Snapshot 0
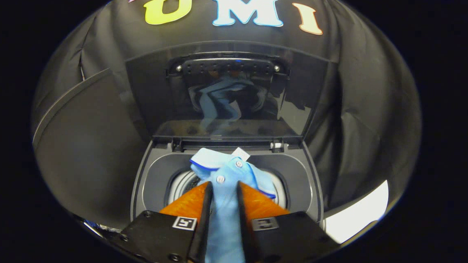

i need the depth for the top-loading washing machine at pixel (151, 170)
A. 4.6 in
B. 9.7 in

B. 9.7 in

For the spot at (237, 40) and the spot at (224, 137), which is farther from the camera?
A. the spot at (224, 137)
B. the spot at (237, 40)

B. the spot at (237, 40)

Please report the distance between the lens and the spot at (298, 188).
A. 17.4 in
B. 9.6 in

B. 9.6 in

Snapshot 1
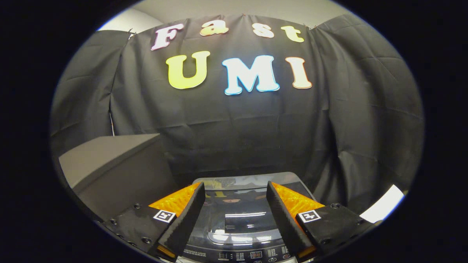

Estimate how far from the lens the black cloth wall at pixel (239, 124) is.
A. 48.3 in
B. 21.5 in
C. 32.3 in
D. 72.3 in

C. 32.3 in

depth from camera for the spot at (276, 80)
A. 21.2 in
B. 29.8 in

B. 29.8 in

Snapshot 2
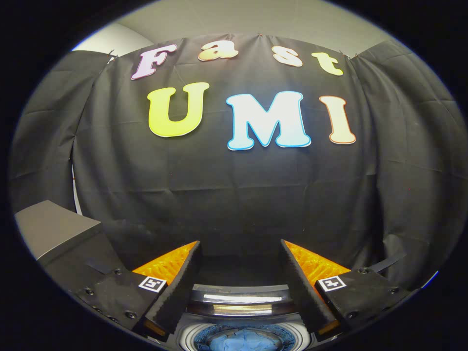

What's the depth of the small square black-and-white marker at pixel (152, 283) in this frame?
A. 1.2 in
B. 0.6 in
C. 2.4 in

C. 2.4 in

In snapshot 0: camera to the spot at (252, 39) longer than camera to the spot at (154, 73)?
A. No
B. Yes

B. Yes

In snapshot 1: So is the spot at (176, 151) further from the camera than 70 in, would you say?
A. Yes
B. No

B. No

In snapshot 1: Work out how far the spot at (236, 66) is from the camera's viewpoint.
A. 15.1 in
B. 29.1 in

B. 29.1 in

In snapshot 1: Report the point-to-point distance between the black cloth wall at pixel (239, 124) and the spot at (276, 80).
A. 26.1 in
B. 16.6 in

B. 16.6 in

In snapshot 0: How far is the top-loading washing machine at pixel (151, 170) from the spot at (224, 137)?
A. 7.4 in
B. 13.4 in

A. 7.4 in

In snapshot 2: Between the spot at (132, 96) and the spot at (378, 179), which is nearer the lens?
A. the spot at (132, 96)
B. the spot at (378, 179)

B. the spot at (378, 179)

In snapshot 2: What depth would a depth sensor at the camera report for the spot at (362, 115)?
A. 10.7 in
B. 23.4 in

B. 23.4 in

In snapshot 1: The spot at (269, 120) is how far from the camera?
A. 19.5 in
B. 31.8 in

B. 31.8 in

